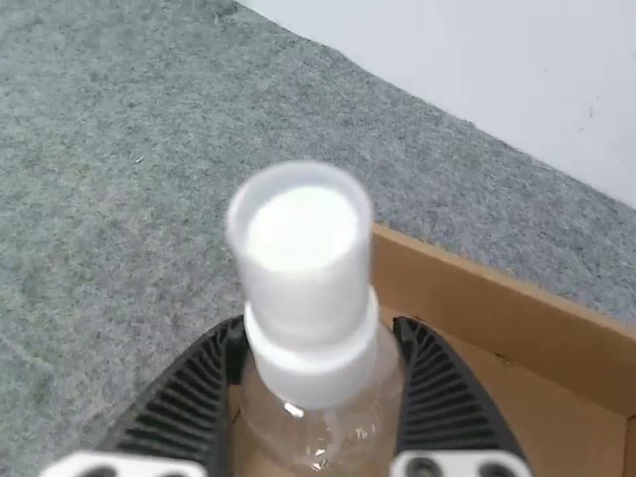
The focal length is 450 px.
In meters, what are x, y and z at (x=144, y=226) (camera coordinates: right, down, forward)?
(-0.092, -0.006, 0.225)

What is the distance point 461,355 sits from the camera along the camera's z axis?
206 mm

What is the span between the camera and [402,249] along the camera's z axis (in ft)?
0.583

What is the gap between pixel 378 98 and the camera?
295 mm

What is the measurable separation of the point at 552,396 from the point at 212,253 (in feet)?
0.557

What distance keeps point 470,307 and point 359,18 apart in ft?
0.661

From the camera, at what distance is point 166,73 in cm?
28.6

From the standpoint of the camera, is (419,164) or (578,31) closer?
(578,31)

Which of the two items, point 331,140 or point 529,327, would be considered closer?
point 529,327

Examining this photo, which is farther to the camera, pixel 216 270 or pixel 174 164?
pixel 174 164

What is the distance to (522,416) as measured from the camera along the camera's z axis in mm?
194

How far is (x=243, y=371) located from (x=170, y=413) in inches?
0.97

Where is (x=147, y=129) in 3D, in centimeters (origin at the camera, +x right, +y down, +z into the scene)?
(-10.4, -6.3, 25.9)

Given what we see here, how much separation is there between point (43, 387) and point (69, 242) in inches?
2.69

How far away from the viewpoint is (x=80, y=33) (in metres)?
0.297

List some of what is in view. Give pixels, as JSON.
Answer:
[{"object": "clear bottle", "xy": [309, 416]}]

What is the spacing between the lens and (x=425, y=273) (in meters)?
0.183

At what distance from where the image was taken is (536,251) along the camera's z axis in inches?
9.56
